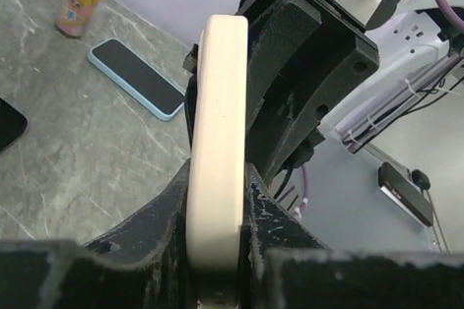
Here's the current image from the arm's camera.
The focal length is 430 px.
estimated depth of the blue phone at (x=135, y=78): 0.629 metres
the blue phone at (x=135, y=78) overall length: 0.152 metres
